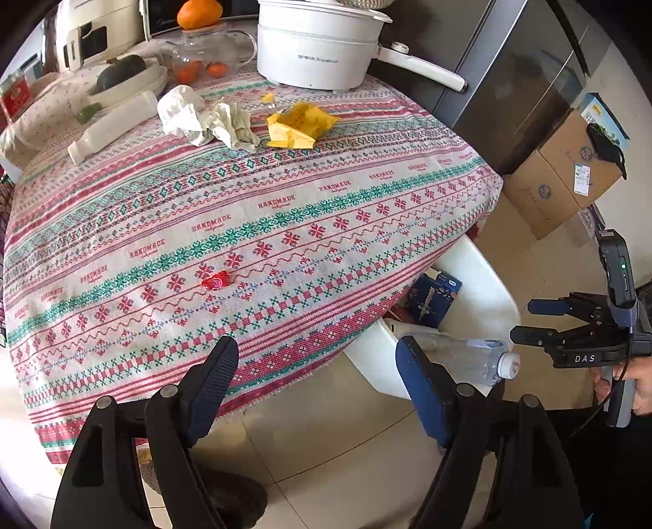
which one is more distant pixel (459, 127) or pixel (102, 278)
pixel (459, 127)
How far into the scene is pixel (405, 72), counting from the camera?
492 mm
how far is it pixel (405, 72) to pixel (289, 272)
663 mm
